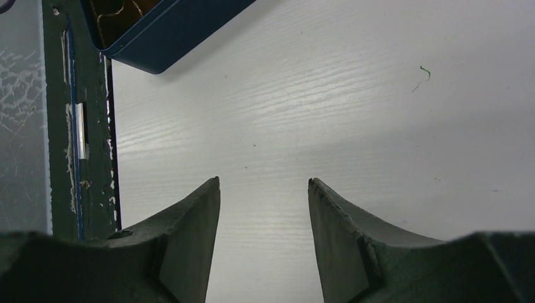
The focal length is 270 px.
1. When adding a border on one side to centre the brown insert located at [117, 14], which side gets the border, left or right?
Left.
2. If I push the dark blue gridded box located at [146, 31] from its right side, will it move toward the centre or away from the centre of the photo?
Away from the centre.
